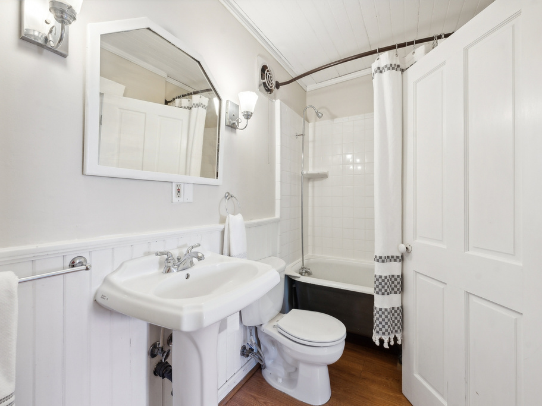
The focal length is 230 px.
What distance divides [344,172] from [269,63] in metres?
1.28

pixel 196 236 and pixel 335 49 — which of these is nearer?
pixel 196 236

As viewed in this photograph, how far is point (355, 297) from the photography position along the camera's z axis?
1.80 m

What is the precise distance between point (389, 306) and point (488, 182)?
0.86 m

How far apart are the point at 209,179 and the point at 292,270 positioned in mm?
1285

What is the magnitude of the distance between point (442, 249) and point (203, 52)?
167 cm

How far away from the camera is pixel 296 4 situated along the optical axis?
152 centimetres

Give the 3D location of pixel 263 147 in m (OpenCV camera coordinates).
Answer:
(-0.06, -0.44, 1.86)

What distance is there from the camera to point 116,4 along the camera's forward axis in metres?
0.91

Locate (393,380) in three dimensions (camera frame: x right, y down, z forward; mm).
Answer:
(815, 1183, 1578)

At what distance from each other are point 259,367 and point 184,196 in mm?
1370

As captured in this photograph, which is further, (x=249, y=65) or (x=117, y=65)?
(x=249, y=65)

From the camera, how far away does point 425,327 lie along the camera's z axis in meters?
1.31

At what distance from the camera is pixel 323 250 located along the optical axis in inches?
104

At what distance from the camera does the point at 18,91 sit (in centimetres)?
68

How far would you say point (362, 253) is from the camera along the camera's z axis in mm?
2419

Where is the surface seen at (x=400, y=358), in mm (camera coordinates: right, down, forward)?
(925, 1121, 1702)

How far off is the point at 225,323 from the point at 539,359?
1.22 m

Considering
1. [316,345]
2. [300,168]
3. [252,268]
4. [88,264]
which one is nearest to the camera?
[88,264]

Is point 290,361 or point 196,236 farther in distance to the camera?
point 290,361

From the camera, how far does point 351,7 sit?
1555mm

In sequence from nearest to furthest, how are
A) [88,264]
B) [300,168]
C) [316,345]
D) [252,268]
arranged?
[88,264] < [252,268] < [316,345] < [300,168]

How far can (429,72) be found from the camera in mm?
1302
